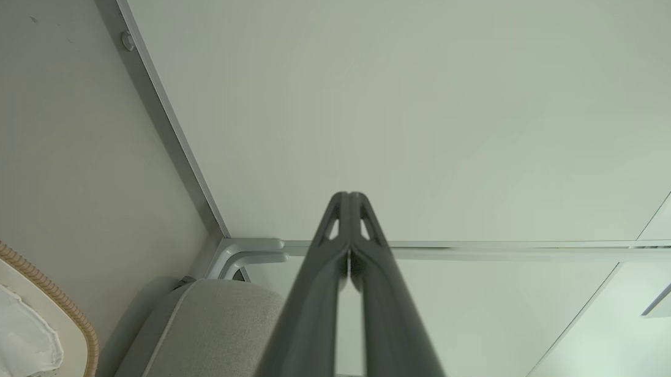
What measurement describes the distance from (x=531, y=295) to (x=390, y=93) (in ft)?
2.512

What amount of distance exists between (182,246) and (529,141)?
2.940 feet

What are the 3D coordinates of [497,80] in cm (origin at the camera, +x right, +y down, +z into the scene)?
(31.2, -20.8, 57.7)

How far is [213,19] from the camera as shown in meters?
0.565

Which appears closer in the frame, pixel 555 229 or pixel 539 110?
pixel 539 110

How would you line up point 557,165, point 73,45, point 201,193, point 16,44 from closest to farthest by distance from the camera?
point 16,44 < point 73,45 < point 557,165 < point 201,193

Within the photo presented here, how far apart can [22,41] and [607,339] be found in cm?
173.2

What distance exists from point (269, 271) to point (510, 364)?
3.347 ft

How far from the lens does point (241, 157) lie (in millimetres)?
724

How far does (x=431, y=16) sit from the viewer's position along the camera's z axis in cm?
53.3

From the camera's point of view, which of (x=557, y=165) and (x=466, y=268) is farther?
(x=466, y=268)

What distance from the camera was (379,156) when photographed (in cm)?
69.5

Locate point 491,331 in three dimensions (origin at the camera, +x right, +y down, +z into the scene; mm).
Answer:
(548, 503, 997)

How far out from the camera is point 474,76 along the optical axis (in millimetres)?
578

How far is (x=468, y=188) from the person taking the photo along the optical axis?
2.358 ft

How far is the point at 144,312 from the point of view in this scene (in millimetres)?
652

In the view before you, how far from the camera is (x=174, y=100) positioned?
657 mm

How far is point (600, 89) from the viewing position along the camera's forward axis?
56.6cm

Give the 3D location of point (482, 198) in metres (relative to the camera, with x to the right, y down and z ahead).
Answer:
(0.364, 0.025, 0.731)

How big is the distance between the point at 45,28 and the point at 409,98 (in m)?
0.656

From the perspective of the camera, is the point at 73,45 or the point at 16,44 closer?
the point at 16,44

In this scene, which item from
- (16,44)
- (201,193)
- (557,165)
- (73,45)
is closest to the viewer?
(16,44)

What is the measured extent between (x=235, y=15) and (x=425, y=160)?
48.1cm
